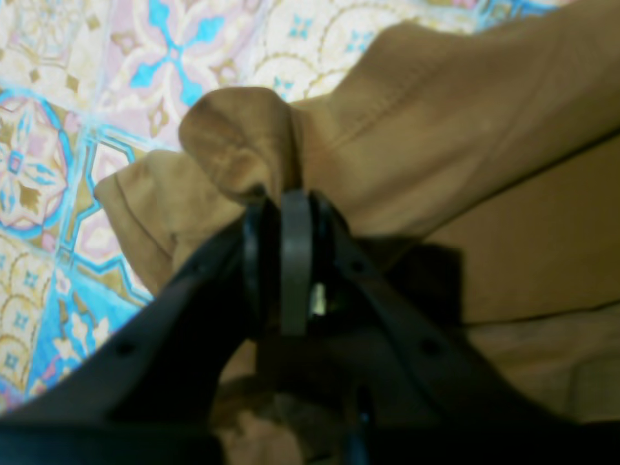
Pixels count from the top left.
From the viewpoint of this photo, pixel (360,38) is 6.0 inches away.
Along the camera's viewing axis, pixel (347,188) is 5.0 inches out.
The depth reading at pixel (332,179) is 5.1 inches.
